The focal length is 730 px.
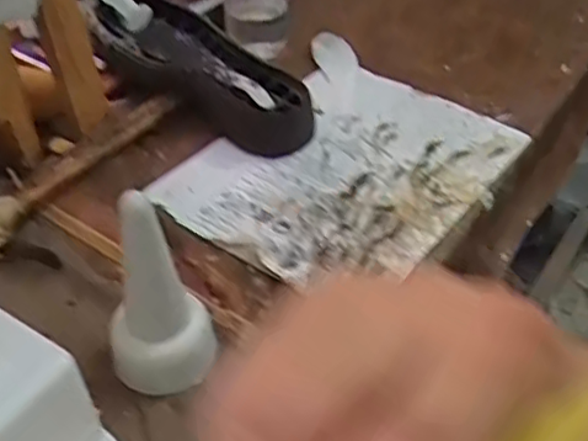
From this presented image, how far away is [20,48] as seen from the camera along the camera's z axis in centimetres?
76.9

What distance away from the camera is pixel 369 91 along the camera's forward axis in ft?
2.471

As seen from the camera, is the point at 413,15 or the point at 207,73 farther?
the point at 413,15

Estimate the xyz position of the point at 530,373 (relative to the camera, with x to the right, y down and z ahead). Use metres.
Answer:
(0.044, 0.029, 0.134)

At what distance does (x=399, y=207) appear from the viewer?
625 mm

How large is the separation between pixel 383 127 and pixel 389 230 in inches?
5.88

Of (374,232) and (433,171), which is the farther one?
(433,171)

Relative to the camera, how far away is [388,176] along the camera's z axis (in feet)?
2.164

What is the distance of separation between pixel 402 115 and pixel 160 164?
0.819 feet

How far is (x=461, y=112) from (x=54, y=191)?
1.294ft

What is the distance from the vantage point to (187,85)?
2.277 feet

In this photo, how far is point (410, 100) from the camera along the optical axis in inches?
29.16

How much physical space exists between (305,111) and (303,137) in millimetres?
28

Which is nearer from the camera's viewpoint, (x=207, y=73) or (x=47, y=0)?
(x=47, y=0)

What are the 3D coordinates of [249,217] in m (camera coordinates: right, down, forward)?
(-0.038, -0.003, 0.622)

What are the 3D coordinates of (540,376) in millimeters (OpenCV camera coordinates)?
(46, 29, 134)

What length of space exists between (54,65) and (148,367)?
0.302 m

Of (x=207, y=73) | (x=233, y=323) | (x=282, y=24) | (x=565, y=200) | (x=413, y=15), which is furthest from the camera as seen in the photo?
(x=565, y=200)

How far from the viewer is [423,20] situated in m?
0.957

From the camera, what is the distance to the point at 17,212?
0.606m

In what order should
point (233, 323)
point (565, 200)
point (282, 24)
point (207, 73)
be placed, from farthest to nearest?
point (565, 200), point (282, 24), point (207, 73), point (233, 323)

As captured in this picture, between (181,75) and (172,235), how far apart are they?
17.1 centimetres

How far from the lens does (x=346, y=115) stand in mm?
732
